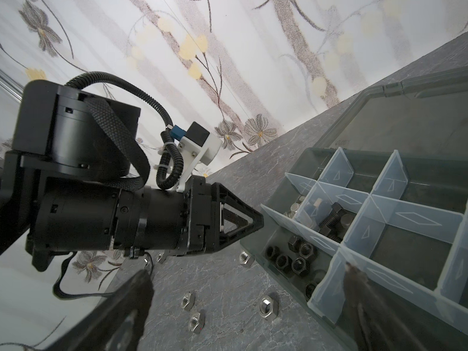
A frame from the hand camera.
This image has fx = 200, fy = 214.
Input: So that the arms' paths don't cross, which object should the left-hand arm in the image handle, the wide thin nut at 189,297 or the black hex nut at 284,261?
Output: The wide thin nut
Input: Starting at the wide thin nut at 189,297 and applying the offset to the black hex nut at 284,261 twice, on which side of the black hex nut at 284,261 do you land, left or right?
Output: Right
